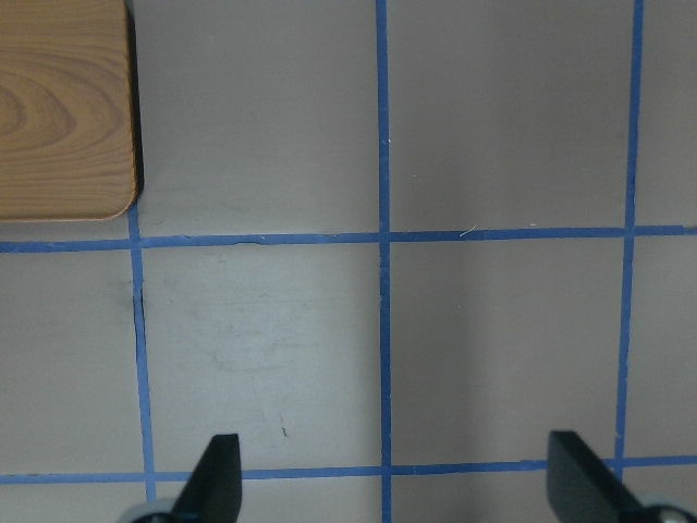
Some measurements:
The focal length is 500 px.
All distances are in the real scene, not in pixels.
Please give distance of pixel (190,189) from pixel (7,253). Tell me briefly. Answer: Just about 18.8 cm.
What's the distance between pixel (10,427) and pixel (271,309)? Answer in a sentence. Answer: It's about 28.9 cm.
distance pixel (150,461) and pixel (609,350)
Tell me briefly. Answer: ~47.6 cm
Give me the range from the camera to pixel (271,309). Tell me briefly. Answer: Approximately 49.5 cm.
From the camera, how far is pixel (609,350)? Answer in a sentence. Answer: The camera is 50.7 cm from pixel (609,350).
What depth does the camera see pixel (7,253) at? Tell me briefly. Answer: Looks like 48.3 cm.
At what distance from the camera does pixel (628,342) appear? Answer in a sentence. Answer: The depth is 50.7 cm.
